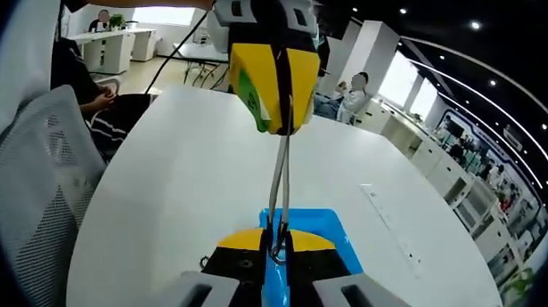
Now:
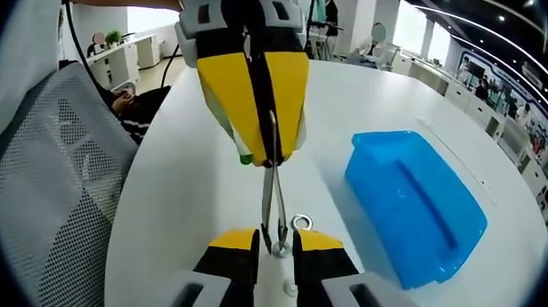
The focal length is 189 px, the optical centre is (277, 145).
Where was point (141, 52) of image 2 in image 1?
[137, 43]
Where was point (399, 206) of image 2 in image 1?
[277, 275]
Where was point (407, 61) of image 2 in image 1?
[386, 113]
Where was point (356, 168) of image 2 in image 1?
hidden
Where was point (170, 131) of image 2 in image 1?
[133, 161]
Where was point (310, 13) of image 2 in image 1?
hidden
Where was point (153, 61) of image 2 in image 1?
[146, 56]
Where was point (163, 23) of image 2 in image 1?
[167, 21]
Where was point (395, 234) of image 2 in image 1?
[274, 293]
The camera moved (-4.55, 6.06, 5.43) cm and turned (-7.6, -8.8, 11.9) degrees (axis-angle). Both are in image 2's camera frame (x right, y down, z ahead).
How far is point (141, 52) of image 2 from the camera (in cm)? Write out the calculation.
Same point in image 1: (137, 43)
Lens distortion: too large to triangulate
Depth by eye: about 274.1 cm
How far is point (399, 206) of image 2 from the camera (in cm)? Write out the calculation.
Same point in image 1: (277, 275)
Lens distortion: too large to triangulate
Depth by eye: about 12.3 cm
